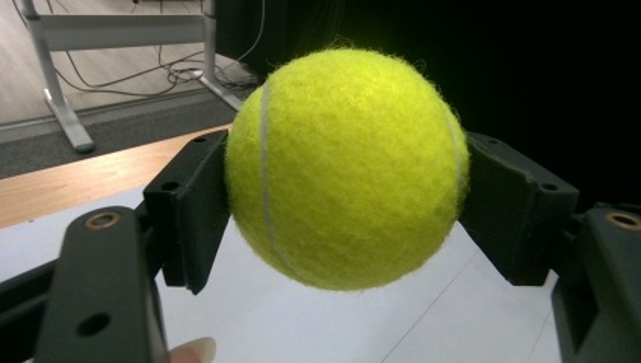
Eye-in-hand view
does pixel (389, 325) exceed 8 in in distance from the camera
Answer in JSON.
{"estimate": true}
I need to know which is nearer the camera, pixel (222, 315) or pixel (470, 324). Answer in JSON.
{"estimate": "pixel (222, 315)"}
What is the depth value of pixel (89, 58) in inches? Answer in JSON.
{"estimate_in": 78.4}
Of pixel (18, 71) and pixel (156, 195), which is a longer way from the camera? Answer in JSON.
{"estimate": "pixel (18, 71)"}
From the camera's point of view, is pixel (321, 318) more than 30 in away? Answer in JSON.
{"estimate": false}
